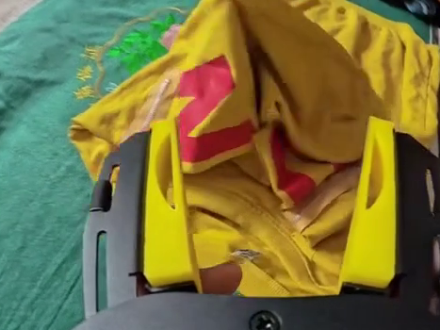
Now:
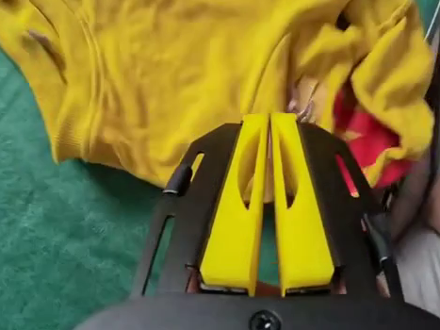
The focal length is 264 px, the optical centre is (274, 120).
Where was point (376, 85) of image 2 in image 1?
hidden
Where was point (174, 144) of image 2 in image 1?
hidden
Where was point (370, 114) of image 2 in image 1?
hidden
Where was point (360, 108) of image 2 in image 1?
hidden
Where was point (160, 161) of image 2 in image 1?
hidden
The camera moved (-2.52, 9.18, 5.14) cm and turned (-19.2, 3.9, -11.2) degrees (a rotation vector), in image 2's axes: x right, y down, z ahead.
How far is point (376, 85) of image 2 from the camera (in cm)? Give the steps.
In image 1: hidden, so can't triangulate
Estimated depth ~ 33.4 cm
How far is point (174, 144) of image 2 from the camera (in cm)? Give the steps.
In image 1: hidden, so can't triangulate
Estimated depth ~ 27.5 cm
